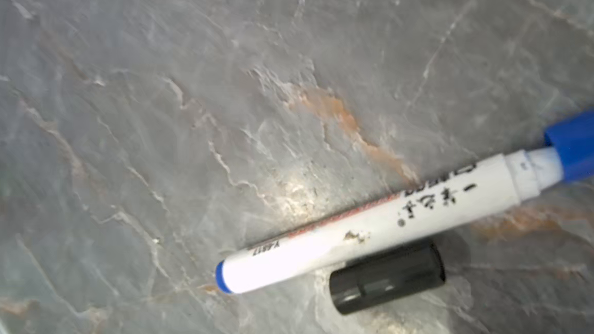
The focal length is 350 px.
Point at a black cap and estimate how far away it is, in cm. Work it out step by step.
Position in the image: (401, 271)
Endpoints: (330, 293), (441, 260)
Apparent span = √((441 - 330)² + (293 - 260)²) = 116 px
Actual span ≈ 3.5 cm
Distance from the camera = focal length × actual span / apparent span = 350 × 3.5 / 116 = 10.6 cm
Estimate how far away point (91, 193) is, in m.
0.16
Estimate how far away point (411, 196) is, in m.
0.10
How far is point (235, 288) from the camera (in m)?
0.12
